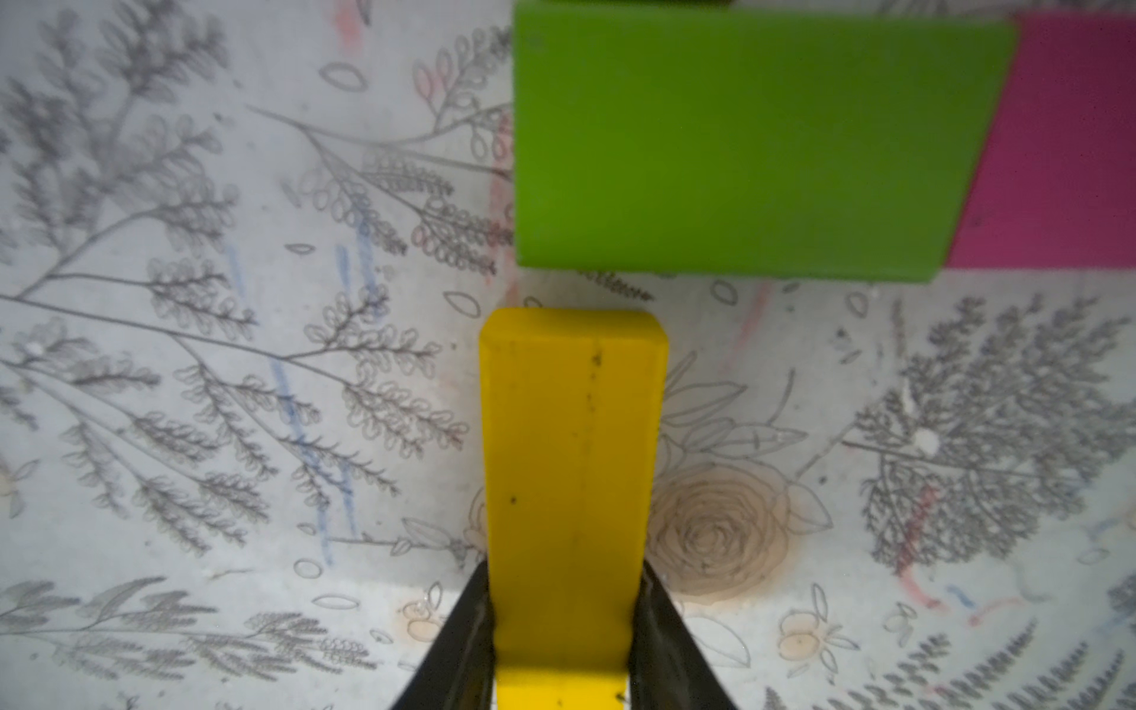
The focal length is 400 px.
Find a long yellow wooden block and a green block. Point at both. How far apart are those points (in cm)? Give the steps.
Long yellow wooden block: pixel (586, 504), depth ≈ 7.1 cm
Green block: pixel (826, 94), depth ≈ 5.0 cm
Offset in the image plane ≈ 6.2 cm
Depth offset = 7.1 - 5.0 = 2.1 cm
Straight-line distance = √(offset in the image plane² + depth offset²) = √(6.2² + 2.1²) = 6.5 cm
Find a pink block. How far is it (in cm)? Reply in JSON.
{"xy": [1023, 213], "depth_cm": 5.4}
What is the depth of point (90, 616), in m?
0.102
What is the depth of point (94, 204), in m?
0.068
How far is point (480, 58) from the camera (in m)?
0.061
